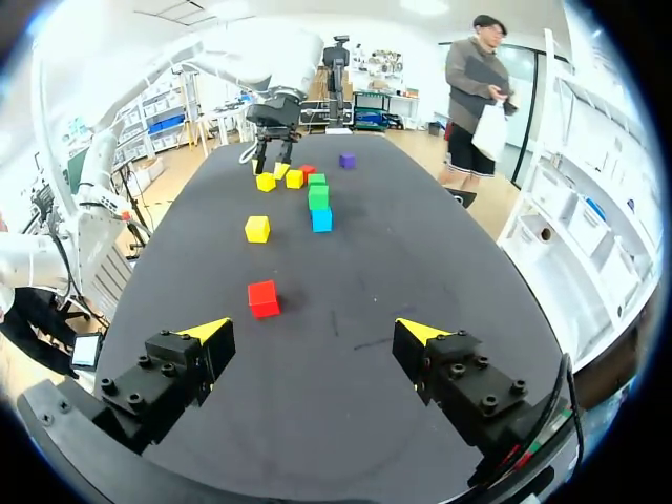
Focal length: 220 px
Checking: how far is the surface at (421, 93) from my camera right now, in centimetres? 378.3 cm
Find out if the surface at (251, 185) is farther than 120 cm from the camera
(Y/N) N
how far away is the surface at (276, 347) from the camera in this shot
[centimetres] 21.9 cm
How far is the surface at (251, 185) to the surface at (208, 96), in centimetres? 430.5 cm
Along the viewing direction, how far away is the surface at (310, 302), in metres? 0.263 m
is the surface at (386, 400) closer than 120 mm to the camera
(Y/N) N
